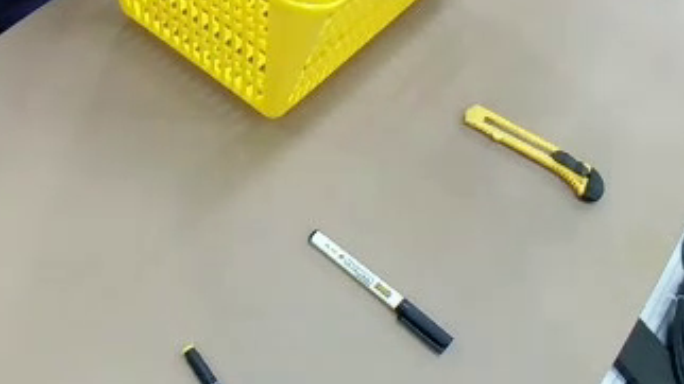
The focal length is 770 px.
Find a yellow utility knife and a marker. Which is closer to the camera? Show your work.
Yellow utility knife: pixel (580, 177), depth: about 64.7 cm
Marker: pixel (404, 310), depth: about 57.6 cm
Comparison: 57.6 < 64.7
Closer to the camera: marker
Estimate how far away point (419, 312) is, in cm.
57.6
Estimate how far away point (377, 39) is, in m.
0.707
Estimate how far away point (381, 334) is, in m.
0.574
